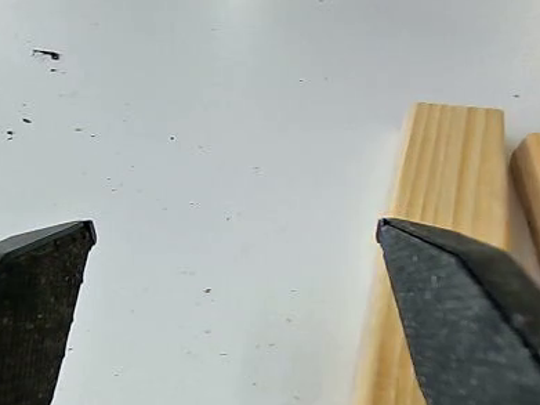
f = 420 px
Tell me how far into the scene point (432, 394) sits, measured from the camera. In millimeters, please.
77 millimeters

What's the distance from my viewpoint to point (108, 329) in millimeters?
124 millimeters

Please tell me whether point (256, 89) or point (374, 177) is farther from the camera.
point (256, 89)

In terms of distance to the camera, which is greater: point (289, 47) or point (424, 169)?
point (289, 47)

Quick sanity check: point (522, 162) more than 400 millimeters out from the camera?
no

How far from point (256, 89) is point (424, 169) in millimeters?
92 millimeters

How far is point (108, 329) to point (522, 162) in millimeters?
162 millimeters

